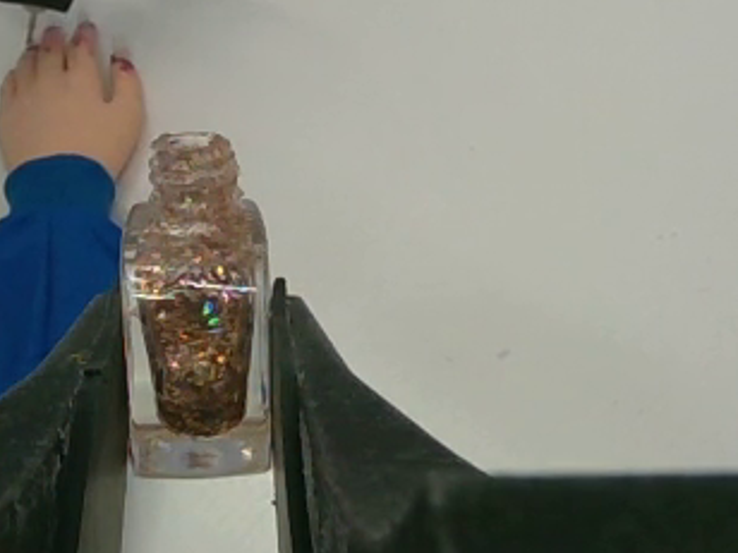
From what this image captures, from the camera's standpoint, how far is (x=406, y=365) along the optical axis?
44.4 centimetres

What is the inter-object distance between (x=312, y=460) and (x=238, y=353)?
3.8 cm

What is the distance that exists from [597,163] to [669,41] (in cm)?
8.8

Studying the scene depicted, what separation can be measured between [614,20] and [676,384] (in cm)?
21.4

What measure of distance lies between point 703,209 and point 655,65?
0.092 meters

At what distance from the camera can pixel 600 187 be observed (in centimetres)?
47.4

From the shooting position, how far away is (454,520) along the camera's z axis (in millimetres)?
41

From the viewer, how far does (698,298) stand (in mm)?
437

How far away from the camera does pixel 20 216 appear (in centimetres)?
45.1

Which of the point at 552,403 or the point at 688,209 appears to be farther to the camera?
the point at 688,209

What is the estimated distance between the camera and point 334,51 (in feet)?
1.814

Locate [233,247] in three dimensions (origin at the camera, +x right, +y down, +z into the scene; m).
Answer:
(-0.018, -0.004, 0.125)

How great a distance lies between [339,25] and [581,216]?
19.7 centimetres

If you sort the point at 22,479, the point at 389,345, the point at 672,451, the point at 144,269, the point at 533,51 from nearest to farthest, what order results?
the point at 22,479, the point at 144,269, the point at 672,451, the point at 389,345, the point at 533,51

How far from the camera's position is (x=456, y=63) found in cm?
53.1

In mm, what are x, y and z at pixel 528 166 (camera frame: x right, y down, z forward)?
(79, -57, 487)

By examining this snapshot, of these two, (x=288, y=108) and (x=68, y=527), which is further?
(x=288, y=108)

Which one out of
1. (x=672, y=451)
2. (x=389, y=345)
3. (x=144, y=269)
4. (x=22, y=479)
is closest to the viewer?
(x=22, y=479)

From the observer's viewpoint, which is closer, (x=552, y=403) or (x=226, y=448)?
(x=226, y=448)

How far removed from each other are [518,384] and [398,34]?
229mm

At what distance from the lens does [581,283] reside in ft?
1.475

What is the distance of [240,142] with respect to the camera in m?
0.530

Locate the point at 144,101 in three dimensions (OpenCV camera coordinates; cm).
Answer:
(-13.7, -10.7, 55.9)
